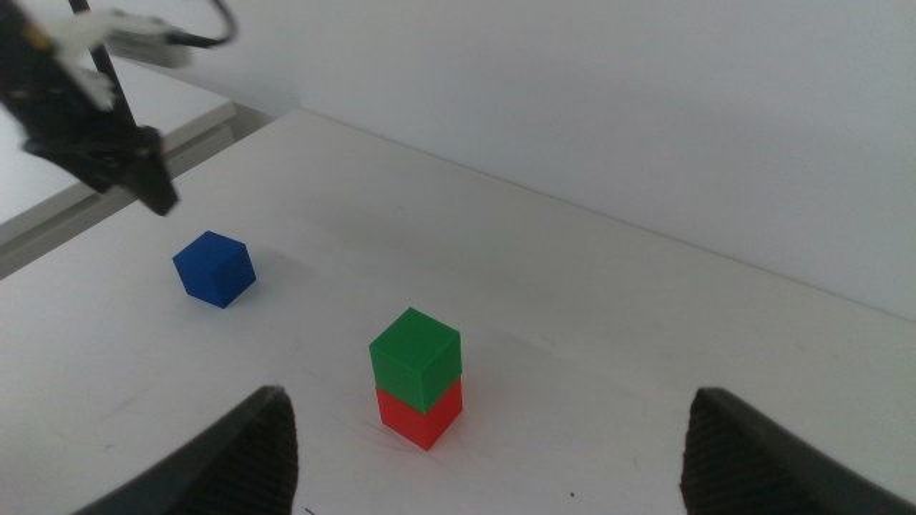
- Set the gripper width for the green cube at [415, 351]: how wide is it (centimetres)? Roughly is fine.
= 7
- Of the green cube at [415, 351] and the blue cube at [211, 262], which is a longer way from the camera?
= blue cube
